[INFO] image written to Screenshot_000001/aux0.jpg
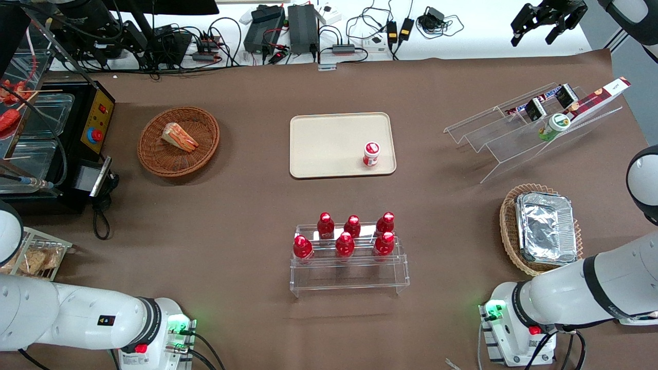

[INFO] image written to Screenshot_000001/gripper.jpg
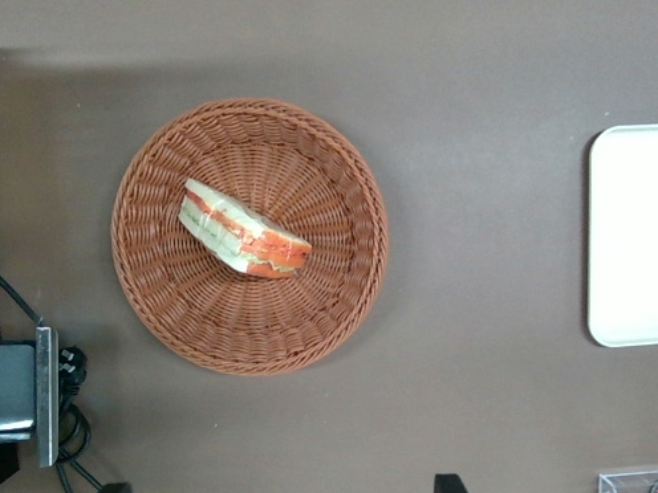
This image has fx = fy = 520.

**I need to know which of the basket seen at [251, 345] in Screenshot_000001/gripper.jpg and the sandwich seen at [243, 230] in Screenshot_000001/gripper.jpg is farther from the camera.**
the basket

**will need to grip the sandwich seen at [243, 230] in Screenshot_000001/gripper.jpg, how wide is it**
roughly 56 mm

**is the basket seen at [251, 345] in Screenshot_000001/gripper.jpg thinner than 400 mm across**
yes

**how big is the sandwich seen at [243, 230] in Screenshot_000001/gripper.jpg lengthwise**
roughly 141 mm

